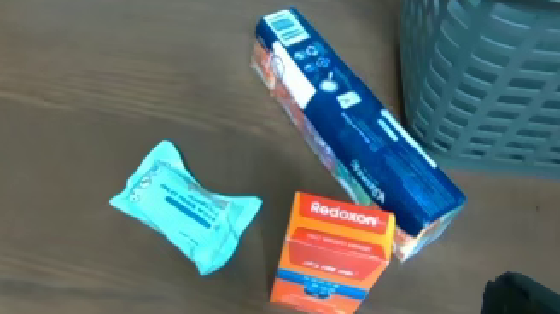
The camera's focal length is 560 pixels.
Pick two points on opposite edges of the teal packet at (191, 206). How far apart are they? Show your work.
Real span: about 11.9 cm
Edges: (139, 166), (237, 242)
Span in the image = sqrt((237 - 139)^2 + (242 - 166)^2) = 124 px
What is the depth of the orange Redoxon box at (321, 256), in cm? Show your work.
Real span: about 6.7 cm
Edges: (284, 247), (384, 271)
Span in the image = sqrt((384 - 284)^2 + (271 - 247)^2) = 103 px
Depth = focal length * real span / span in the image = 560 * 6.7 / 103 = 36.4 cm
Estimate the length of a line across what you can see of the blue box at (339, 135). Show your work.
Real span: about 8.0 cm
Edges: (316, 154), (380, 104)
Span in the image = sqrt((380 - 316)^2 + (154 - 104)^2) = 81 px
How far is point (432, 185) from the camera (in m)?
0.461
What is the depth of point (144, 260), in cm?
50.6
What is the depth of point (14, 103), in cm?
61.5
